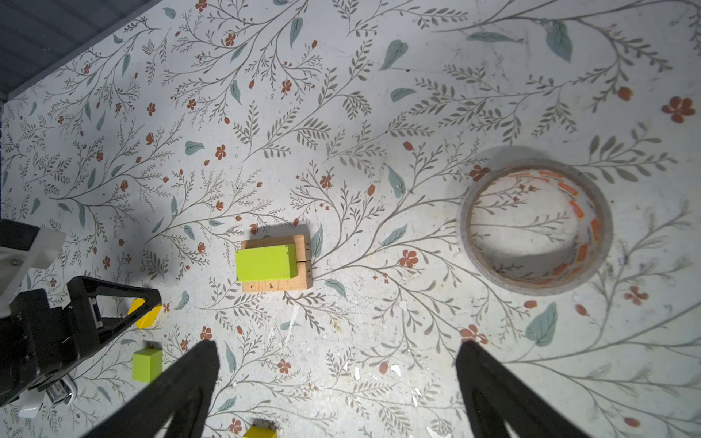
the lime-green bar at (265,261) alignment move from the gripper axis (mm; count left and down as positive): [66, 55]
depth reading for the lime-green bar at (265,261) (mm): 233
